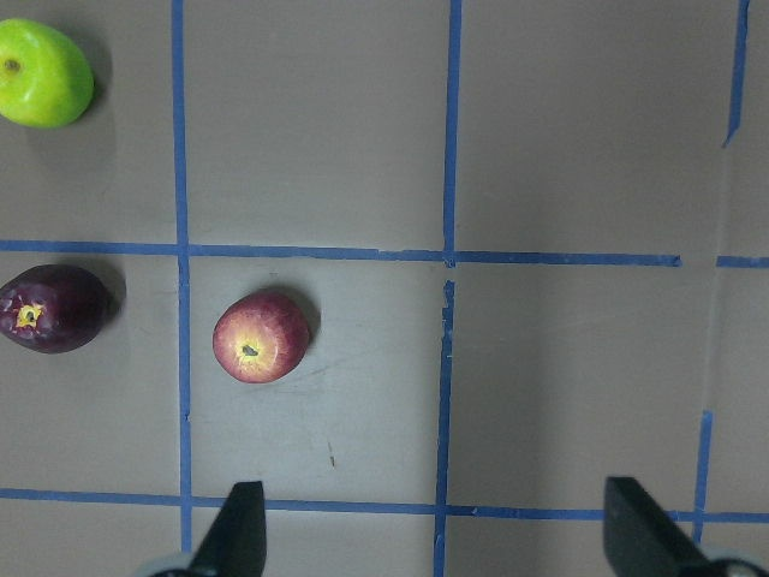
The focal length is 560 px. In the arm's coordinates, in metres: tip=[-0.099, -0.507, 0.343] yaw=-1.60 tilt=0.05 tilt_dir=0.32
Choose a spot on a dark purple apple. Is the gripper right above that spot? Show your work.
Dark purple apple: pixel (54, 305)
Spot straight below the gripper: (410, 328)
Gap right in the image ≈ -0.284 m
Gap up in the image ≈ 0.031 m
Image right, in the arm's axes = (cos(yaw), sin(yaw)) = (cos(-1.60), sin(-1.60)) = (-0.029, -1.000)
Image up, in the arm's axes = (-sin(yaw), cos(yaw)) = (1.000, -0.029)
Move = gap right * image right + gap up * image up = -0.284 * (-0.029, -1.000) + 0.031 * (1.000, -0.029) = (0.039, 0.283) m
Target = tip + move = (-0.099, -0.507) + (0.039, 0.283) = (-0.060, -0.224) m
Length of the move = sqrt(0.039^2 + 0.283^2) = 0.286 m
Lined up (within 0.02 m)? 0.286 >= 0.02, so no
